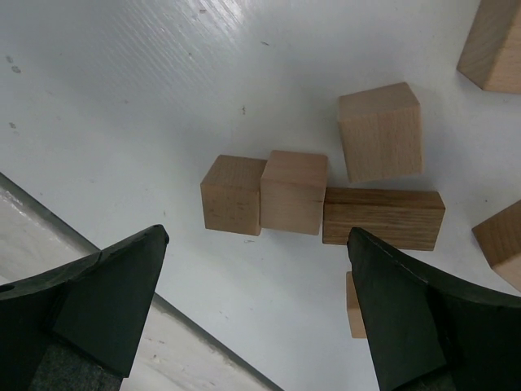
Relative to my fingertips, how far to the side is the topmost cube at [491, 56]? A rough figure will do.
8 centimeters to the right
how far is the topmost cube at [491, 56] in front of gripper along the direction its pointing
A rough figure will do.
2 centimeters
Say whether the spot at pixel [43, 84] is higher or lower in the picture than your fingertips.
higher
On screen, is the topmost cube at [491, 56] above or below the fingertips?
above
